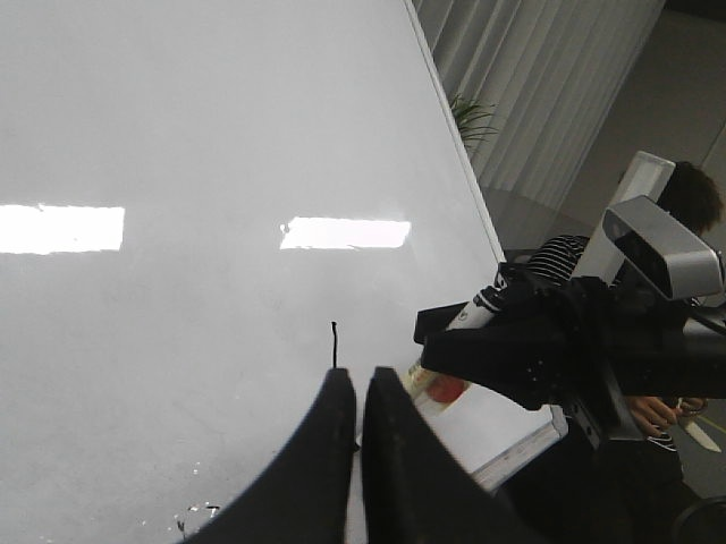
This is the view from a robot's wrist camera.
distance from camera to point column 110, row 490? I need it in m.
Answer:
0.241
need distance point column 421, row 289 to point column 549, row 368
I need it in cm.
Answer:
18.9
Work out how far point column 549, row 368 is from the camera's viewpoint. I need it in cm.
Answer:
30.3
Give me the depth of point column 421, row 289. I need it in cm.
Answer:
48.3
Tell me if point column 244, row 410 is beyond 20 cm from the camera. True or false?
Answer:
true
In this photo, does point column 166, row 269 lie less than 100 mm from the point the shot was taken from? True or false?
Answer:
false
